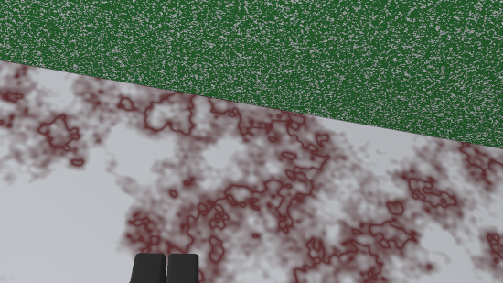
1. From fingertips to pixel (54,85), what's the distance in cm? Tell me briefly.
That's about 34.1 centimetres.
